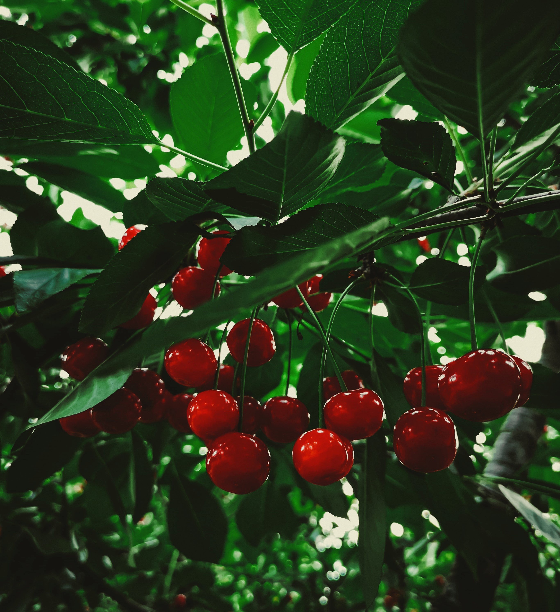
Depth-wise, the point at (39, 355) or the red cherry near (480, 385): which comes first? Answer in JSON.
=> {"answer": "red cherry near (480, 385)"}
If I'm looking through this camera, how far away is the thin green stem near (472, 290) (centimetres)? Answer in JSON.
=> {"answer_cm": 20.4}
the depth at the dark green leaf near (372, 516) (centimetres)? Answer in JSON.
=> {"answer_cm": 22.6}
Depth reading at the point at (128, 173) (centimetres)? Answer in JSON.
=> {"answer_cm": 31.1}
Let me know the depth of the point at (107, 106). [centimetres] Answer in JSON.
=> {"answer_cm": 19.0}
